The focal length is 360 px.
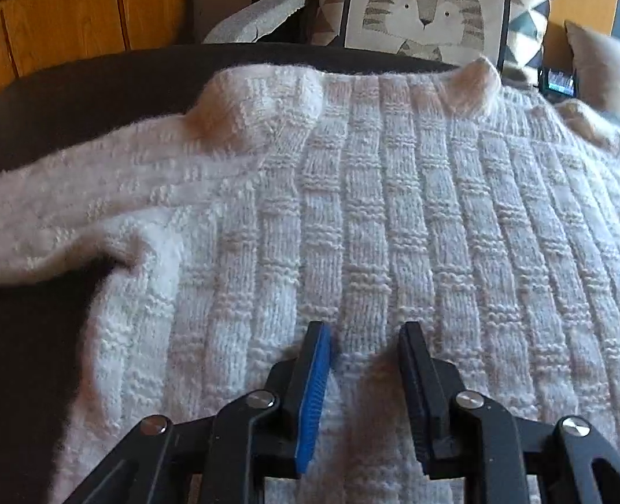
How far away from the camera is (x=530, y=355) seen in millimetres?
113

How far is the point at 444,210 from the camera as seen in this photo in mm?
160

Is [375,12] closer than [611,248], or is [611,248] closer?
[611,248]

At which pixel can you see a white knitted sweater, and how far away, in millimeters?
(429,227), 155 millimeters

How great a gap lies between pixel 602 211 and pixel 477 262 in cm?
9.9

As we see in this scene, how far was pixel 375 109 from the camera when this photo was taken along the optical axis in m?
0.211

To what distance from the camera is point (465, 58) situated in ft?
1.895

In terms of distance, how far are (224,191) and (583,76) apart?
0.793 m

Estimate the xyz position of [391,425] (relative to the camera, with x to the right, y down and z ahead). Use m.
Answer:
(0.025, 0.057, 0.104)

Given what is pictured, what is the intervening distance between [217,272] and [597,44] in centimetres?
85.6

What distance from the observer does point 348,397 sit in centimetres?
11.2

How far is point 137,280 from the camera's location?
0.442 feet

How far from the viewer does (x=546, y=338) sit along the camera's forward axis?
0.115 m

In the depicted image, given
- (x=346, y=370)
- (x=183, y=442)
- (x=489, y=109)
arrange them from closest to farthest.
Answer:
(x=183, y=442)
(x=346, y=370)
(x=489, y=109)

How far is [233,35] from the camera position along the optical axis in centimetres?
44.9

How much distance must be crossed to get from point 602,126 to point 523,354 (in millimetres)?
216

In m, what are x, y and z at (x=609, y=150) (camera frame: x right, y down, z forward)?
(0.221, -0.076, 0.187)

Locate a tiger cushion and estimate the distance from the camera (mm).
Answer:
(429, 7), 554 mm

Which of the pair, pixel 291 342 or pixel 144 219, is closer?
pixel 291 342
